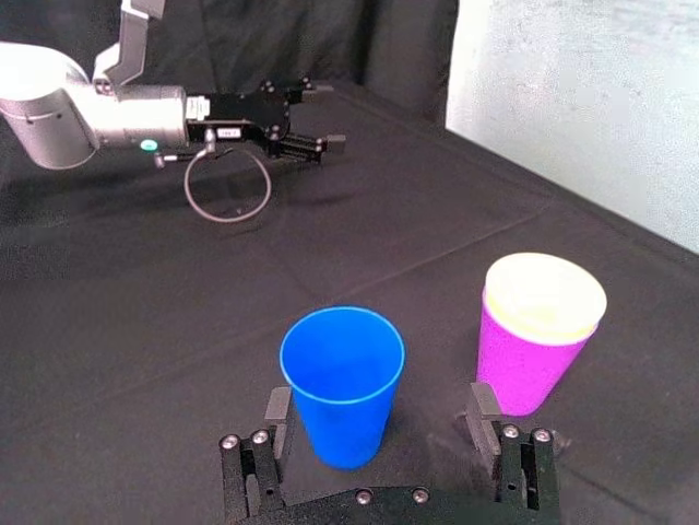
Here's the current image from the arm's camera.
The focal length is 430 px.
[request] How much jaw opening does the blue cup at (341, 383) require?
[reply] 58 mm
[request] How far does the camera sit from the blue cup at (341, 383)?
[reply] 278 mm
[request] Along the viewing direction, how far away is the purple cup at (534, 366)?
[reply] 237 mm
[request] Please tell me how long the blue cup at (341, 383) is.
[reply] 91 mm
